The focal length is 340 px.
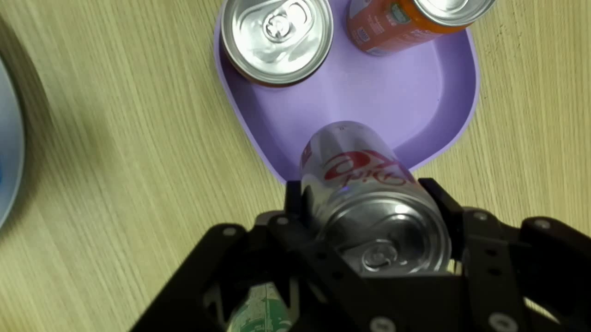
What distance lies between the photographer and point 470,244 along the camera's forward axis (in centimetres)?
10.2

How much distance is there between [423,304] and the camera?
87 millimetres

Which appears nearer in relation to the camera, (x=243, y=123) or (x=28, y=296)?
(x=243, y=123)

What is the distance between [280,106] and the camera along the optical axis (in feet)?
0.91

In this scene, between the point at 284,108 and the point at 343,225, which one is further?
the point at 284,108

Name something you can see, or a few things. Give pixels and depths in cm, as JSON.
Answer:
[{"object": "purple tray", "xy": [401, 92], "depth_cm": 28.9}]

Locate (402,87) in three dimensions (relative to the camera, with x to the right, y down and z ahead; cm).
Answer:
(8.9, -6.7, 28.8)

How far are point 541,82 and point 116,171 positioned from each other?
375mm

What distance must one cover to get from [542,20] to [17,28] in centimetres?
41.8

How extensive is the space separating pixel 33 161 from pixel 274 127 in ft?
0.62

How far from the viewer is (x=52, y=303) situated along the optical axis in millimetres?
285

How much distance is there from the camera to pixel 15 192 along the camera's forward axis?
251 mm

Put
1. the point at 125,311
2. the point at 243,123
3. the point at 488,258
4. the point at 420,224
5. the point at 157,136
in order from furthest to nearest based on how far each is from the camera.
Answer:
1. the point at 125,311
2. the point at 157,136
3. the point at 243,123
4. the point at 420,224
5. the point at 488,258

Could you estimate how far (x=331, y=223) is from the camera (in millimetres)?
129

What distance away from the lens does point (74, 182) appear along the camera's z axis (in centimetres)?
26.8

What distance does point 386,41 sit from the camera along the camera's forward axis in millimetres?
228

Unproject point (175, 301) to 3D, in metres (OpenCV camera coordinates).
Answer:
(-0.031, 0.035, 0.087)

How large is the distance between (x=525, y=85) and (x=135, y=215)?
35.7cm
